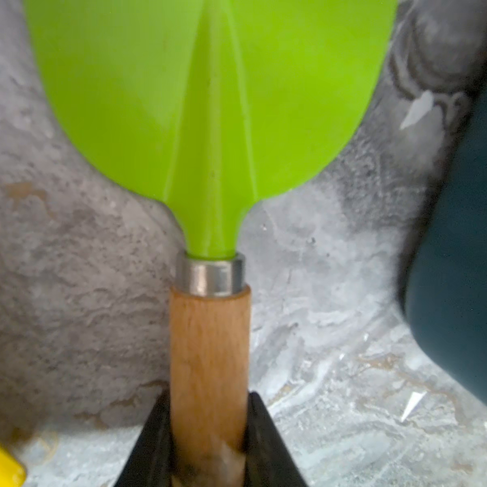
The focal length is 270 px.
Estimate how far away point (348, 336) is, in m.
0.11
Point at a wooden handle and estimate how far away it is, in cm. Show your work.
Position in the image: (193, 406)
Edges: (170, 386), (247, 386)
Span in the image = 247 − 170 = 77 px
True span ≈ 1.9 cm
Depth = focal length × true span ÷ span in the image = 270 × 1.9 ÷ 77 = 6.7 cm
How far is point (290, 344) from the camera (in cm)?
10.0
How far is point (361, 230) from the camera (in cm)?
9.2
